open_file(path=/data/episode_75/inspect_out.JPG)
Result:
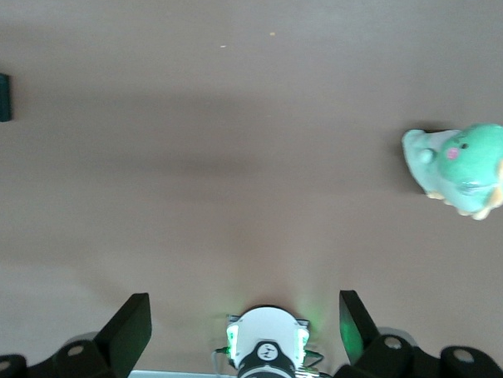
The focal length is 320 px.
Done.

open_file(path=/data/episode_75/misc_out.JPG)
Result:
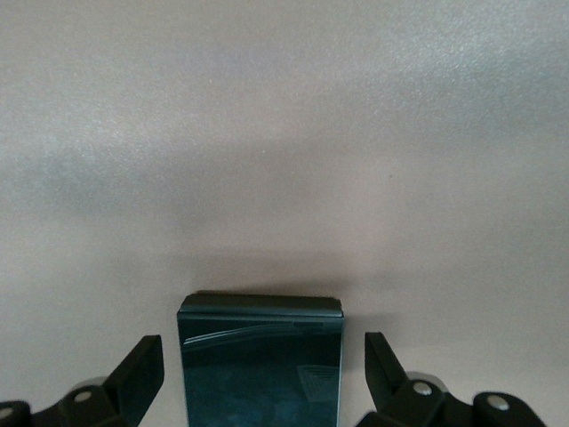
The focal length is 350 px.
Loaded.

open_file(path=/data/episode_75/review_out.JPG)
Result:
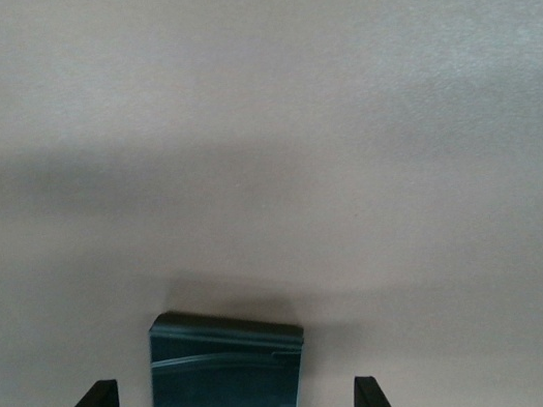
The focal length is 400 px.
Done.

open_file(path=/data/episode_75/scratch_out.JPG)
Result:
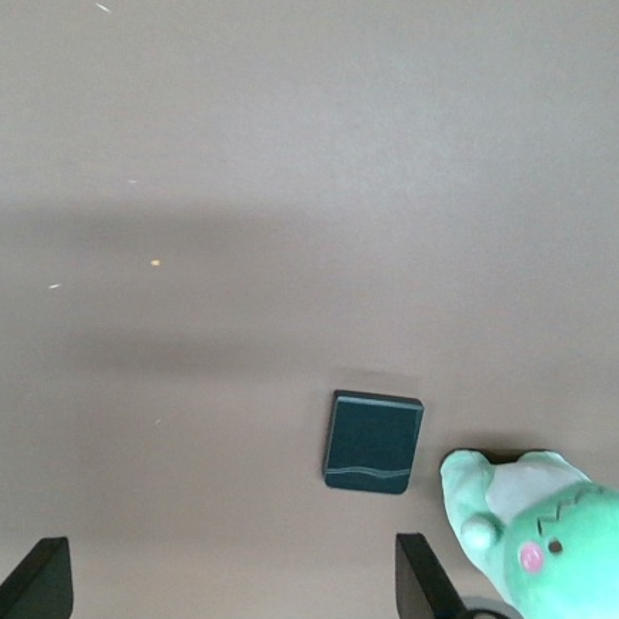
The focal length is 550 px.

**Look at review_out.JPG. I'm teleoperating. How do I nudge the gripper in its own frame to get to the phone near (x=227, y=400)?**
Left by 0.6 centimeters, down by 1.9 centimeters, forward by 2.3 centimeters.

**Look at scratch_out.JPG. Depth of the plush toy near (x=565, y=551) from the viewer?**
31.8 centimeters.

